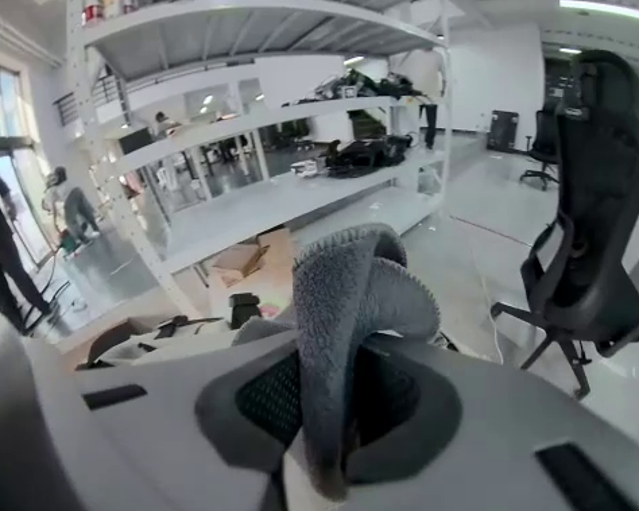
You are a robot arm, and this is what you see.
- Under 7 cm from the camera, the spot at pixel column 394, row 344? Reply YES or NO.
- NO.
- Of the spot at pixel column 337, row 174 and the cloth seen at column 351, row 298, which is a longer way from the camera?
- The spot at pixel column 337, row 174.
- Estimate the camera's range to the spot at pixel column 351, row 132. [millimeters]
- 3425 mm.
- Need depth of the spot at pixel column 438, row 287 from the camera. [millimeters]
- 1111 mm.
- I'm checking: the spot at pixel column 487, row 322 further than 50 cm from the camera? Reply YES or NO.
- YES.
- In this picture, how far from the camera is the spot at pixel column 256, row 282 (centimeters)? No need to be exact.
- 120 cm.
